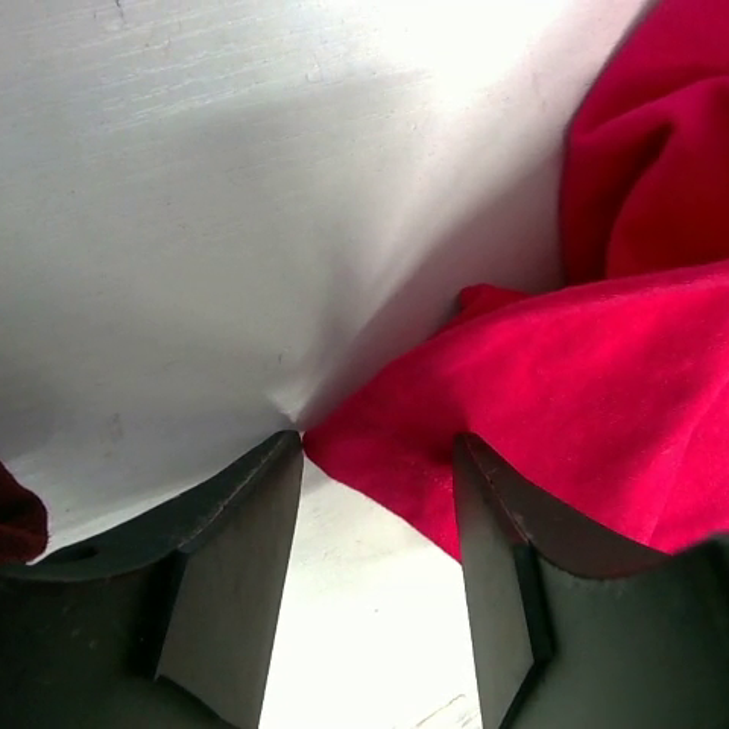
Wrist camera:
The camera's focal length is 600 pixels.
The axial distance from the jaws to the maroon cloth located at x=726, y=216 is 2.3 cm.
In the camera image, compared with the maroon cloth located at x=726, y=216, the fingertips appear lower.
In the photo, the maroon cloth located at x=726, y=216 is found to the right of the gripper.
